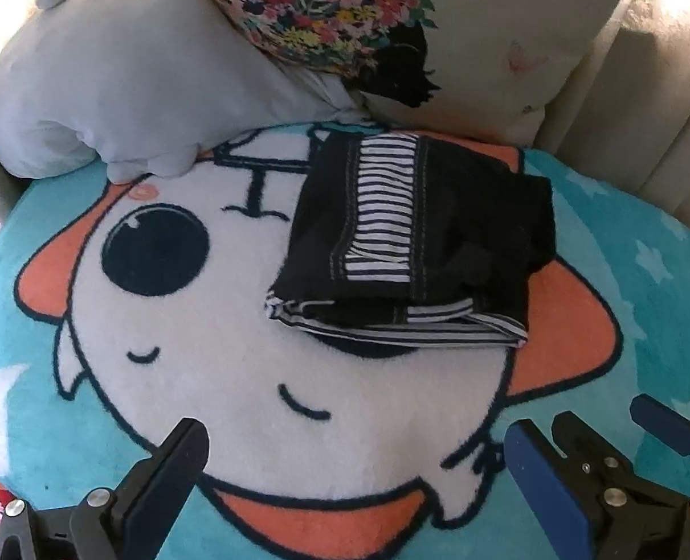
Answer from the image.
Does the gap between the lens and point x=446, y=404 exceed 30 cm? no
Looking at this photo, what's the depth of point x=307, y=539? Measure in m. 0.147 m
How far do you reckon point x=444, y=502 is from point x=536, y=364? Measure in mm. 110 mm
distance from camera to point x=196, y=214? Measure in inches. 10.4 in
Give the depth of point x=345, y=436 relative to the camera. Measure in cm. 17.8 cm
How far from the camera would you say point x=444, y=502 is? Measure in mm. 158 mm
